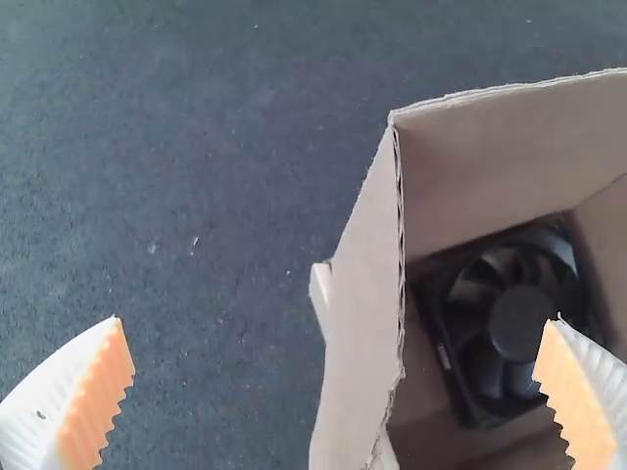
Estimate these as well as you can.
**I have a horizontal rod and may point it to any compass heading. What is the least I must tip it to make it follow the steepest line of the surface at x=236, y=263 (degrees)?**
0

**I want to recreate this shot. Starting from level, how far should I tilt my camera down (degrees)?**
75

